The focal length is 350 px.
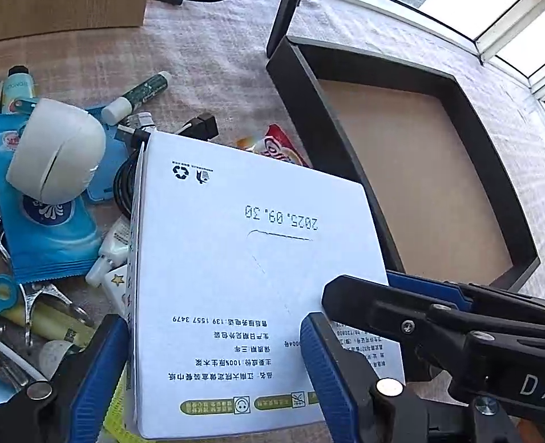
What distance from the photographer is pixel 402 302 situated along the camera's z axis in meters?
0.114

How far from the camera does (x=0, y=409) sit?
0.054 m

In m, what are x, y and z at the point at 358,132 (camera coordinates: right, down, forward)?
(0.091, -0.092, 0.353)

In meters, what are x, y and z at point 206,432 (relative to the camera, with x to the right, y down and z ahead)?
(-0.018, 0.064, 0.091)

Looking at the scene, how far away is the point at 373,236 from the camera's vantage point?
16.4 cm

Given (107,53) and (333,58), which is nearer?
(107,53)

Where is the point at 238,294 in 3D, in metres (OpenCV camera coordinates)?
(-0.011, 0.025, 0.116)

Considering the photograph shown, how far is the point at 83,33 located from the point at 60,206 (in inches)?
7.24

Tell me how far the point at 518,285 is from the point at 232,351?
0.399 metres

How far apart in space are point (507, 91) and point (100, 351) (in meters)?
1.085

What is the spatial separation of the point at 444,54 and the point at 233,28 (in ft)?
1.658

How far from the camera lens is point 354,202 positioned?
16.7cm

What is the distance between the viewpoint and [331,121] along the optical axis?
275mm

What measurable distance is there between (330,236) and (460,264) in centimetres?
29.2

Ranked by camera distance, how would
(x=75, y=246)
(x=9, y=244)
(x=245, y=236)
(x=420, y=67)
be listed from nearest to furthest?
1. (x=245, y=236)
2. (x=9, y=244)
3. (x=75, y=246)
4. (x=420, y=67)

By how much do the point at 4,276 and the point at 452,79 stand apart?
0.587 m

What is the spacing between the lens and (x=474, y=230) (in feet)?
1.326

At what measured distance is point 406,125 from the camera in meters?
0.406

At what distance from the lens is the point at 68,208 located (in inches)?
7.40

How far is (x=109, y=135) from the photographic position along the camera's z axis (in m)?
0.228

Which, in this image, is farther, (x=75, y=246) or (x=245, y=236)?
(x=75, y=246)

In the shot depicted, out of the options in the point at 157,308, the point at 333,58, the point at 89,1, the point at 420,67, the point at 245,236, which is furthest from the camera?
the point at 420,67
